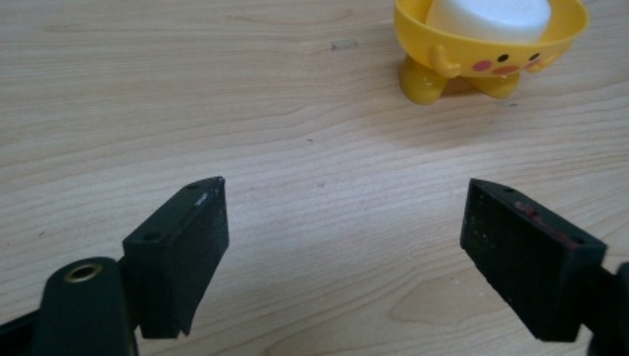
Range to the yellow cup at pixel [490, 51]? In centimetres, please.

Its depth is about 17.4 cm.

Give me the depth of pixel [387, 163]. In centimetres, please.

Pixel [387, 163] sits about 19.4 cm away.

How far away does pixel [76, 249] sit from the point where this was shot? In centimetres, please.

Its depth is about 14.8 cm.

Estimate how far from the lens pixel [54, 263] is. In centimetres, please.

Approximately 14.4 cm.

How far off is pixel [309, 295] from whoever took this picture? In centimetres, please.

Roughly 15.2 cm.

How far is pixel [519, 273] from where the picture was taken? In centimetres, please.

7.5 cm or so.

